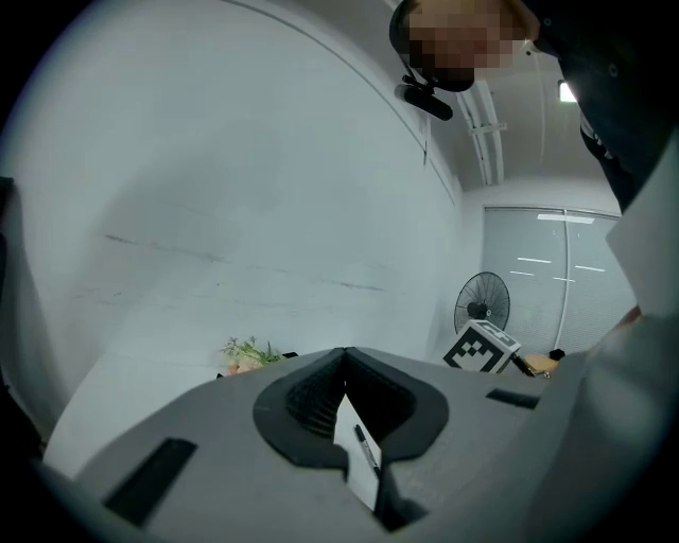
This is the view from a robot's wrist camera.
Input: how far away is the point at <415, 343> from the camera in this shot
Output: 1.221m, roughly.
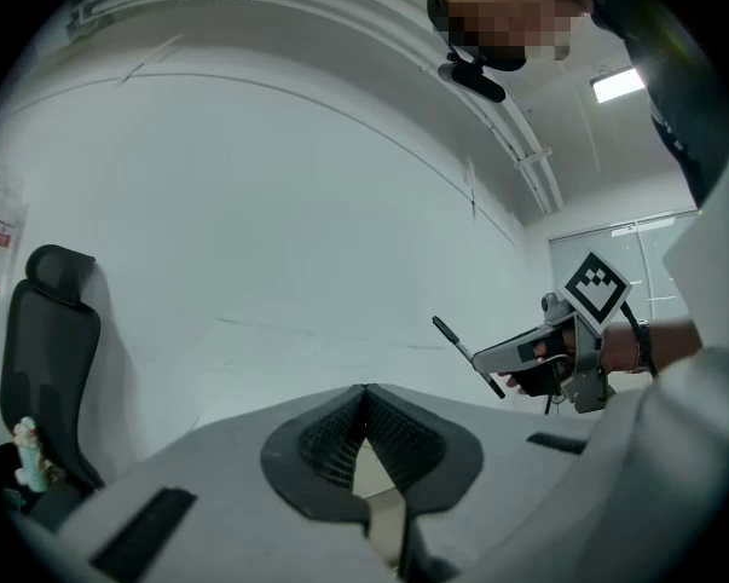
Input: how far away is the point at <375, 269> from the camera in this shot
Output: 0.758m, roughly.
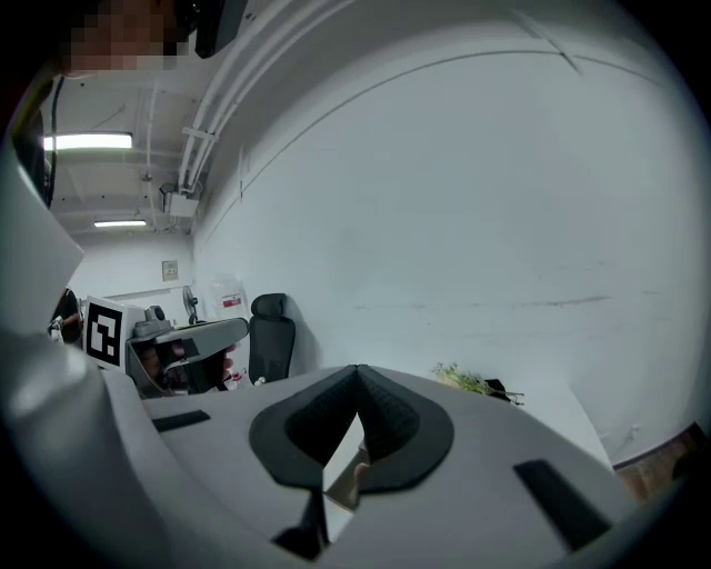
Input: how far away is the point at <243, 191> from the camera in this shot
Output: 1.376m, roughly.
